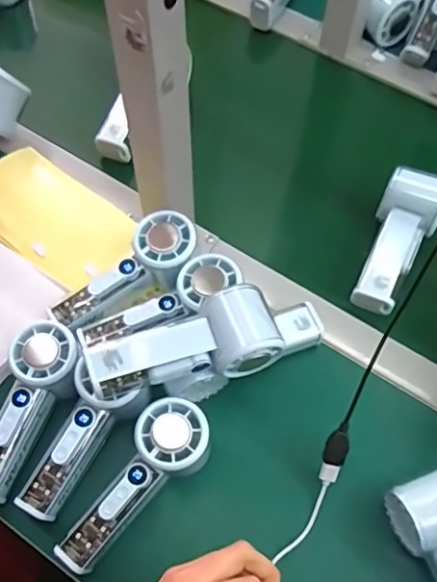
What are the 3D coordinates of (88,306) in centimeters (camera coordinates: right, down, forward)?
(-11.9, 1.6, 49.3)

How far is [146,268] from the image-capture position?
1.656 feet

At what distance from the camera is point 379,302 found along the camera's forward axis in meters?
0.527

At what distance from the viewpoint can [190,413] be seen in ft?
1.371

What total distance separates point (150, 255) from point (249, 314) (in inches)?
5.00

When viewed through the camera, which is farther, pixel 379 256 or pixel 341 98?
pixel 341 98

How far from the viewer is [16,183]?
2.090ft

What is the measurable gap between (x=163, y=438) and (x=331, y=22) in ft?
1.810

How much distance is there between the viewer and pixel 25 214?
0.666m

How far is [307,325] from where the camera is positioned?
492mm

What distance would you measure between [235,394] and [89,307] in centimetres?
15.4

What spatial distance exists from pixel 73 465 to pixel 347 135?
0.657 metres

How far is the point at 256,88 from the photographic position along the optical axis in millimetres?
915

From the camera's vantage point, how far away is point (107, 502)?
0.396 metres

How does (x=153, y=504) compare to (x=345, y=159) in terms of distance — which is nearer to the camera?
(x=153, y=504)

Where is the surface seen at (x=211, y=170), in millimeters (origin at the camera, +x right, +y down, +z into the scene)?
(-14, -210, 1025)

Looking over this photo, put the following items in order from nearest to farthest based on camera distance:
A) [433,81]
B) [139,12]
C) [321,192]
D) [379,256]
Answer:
[139,12], [379,256], [433,81], [321,192]

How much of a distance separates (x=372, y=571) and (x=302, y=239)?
677 mm

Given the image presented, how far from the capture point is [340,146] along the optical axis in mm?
885

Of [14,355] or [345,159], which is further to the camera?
[345,159]

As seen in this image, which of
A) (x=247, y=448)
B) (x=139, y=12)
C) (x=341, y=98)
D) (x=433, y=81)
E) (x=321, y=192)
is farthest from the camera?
(x=321, y=192)

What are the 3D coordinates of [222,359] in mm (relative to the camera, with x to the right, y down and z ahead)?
(3, 54, 418)

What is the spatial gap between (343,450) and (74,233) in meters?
0.472
